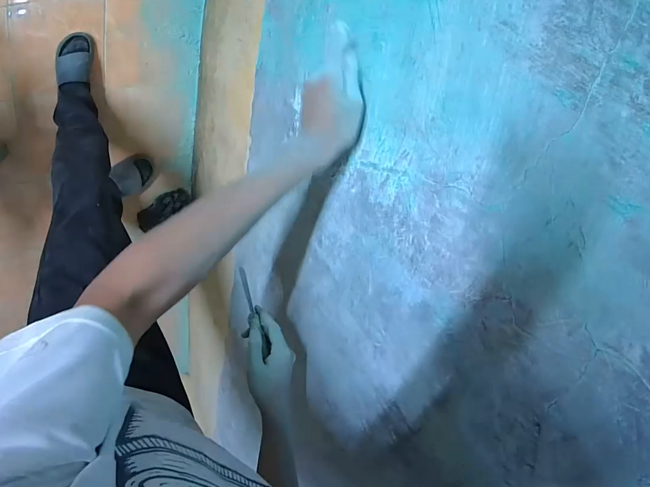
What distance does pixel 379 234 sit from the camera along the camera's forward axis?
16.83 inches

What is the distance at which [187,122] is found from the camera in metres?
1.088

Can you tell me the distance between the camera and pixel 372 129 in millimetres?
410

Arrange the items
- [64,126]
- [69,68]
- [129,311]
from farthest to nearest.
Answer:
[69,68]
[64,126]
[129,311]

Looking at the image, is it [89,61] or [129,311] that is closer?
[129,311]

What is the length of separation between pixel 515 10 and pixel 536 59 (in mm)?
44

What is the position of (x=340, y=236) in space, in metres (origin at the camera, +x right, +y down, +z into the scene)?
(0.021, -0.009, 0.497)

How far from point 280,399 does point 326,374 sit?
106mm

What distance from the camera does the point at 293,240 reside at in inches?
24.52

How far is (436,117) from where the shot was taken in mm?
324

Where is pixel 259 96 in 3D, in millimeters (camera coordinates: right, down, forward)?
(-118, -281, 652)

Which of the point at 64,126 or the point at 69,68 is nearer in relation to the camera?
the point at 64,126

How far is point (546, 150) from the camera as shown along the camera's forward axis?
0.231 metres

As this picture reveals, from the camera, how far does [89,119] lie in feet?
2.206

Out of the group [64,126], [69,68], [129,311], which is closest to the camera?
[129,311]

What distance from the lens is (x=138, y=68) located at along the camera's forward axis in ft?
2.935

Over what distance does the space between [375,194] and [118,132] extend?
0.948 m

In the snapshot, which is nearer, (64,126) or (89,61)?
(64,126)

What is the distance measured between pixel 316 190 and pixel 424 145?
8.49 inches

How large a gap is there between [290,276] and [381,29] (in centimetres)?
43.3

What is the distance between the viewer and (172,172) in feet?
3.867

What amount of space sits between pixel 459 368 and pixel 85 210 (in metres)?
0.565

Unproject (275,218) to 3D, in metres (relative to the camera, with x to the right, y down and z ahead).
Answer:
(-0.090, -0.046, 0.669)
